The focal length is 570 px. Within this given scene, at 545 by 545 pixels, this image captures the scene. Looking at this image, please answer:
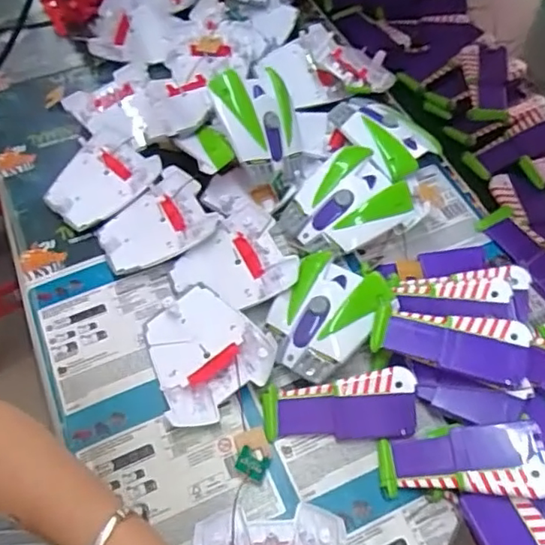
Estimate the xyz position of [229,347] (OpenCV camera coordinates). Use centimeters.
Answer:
(-3.6, 6.2, 47.1)

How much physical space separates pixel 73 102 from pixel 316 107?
10.49 inches

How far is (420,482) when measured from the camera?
42.3 centimetres

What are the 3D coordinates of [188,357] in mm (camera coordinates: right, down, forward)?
(-70, 71, 474)

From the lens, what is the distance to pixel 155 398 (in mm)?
470

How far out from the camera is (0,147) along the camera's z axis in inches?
24.86

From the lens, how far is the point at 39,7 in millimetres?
745

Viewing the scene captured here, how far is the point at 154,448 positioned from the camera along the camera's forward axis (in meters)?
0.45

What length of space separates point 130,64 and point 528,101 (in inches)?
18.06

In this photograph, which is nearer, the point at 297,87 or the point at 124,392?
the point at 124,392

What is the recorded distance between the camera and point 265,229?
533mm

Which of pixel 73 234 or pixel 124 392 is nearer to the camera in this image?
pixel 124 392

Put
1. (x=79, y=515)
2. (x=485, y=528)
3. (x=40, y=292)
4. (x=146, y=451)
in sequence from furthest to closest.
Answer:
(x=40, y=292) → (x=146, y=451) → (x=485, y=528) → (x=79, y=515)

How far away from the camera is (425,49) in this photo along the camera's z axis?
0.69 metres

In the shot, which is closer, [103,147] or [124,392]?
[124,392]

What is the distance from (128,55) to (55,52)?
0.10 metres

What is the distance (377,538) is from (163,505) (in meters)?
0.16

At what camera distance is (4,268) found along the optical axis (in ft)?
4.37

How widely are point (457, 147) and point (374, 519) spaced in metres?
0.40

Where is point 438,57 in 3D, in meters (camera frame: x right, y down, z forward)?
(0.199, -0.257, 0.680)

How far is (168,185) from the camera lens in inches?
22.33

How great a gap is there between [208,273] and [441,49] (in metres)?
0.41

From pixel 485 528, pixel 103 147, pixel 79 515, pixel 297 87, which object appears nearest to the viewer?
pixel 79 515
